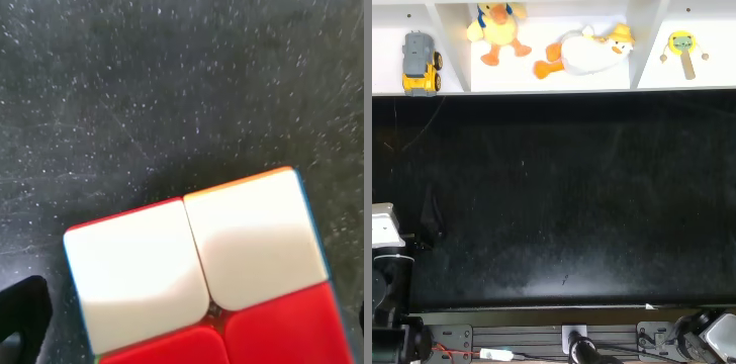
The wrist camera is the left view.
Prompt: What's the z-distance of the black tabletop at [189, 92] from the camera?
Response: 12.4 centimetres

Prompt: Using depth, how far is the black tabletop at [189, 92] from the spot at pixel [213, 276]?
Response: 7.7 centimetres

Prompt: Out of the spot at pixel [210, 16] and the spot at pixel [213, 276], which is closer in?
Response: The spot at pixel [213, 276]

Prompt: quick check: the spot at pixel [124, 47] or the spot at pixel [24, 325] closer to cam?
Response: The spot at pixel [24, 325]

